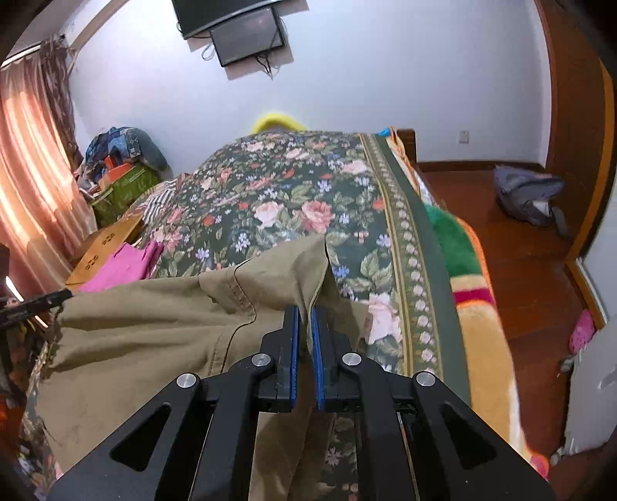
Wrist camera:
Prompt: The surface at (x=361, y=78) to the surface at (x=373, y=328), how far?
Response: Approx. 1.425 m

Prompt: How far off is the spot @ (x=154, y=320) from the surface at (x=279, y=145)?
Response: Approx. 0.568 m

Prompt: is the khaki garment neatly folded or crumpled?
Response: crumpled, partly held up

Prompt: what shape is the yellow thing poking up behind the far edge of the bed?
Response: curved, like an arch

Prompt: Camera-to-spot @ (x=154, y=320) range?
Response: Approx. 0.159 m

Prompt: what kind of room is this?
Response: a bedroom

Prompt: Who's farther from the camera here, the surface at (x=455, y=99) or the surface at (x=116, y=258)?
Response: The surface at (x=455, y=99)

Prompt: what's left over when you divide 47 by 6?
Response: The remainder is 5, since 6 times 7 is 42.

